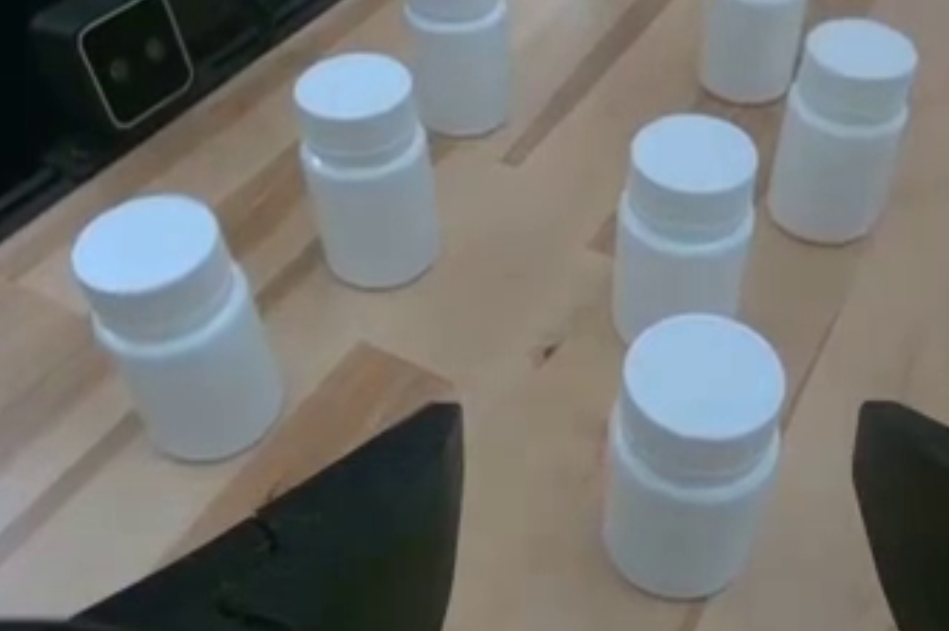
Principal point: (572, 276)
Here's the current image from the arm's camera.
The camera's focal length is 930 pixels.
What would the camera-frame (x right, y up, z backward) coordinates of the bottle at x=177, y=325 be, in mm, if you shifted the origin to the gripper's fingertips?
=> (-108, 8, -121)
